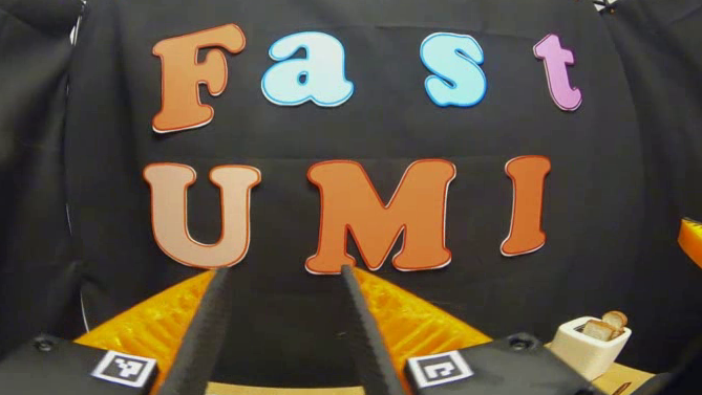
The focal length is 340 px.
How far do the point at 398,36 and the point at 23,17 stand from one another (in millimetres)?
1076

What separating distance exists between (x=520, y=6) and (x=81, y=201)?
149.8 cm

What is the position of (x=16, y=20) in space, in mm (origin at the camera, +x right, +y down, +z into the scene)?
(-872, -486, 421)

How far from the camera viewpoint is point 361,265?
77.9 centimetres

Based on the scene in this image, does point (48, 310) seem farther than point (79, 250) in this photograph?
No

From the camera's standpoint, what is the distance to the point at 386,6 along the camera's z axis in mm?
789

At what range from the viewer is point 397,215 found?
773 mm

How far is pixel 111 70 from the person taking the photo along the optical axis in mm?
728

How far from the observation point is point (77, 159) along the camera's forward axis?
28.93 inches

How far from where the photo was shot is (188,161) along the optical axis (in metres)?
0.78

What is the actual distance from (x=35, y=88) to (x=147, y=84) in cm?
34.8

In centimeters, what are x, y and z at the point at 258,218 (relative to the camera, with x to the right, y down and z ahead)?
(-21.9, 6.2, 79.0)

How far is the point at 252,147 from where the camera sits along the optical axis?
0.79 m

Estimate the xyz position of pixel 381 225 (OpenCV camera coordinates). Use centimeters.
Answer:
(7.1, 7.6, 77.6)

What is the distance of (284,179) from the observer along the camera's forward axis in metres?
0.79

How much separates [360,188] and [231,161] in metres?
0.33

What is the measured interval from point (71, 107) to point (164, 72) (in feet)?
1.10

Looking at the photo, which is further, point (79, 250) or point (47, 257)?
point (79, 250)

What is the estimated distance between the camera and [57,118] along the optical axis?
67.4cm

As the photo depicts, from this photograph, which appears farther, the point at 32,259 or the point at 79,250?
the point at 79,250

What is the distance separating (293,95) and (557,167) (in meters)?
0.72
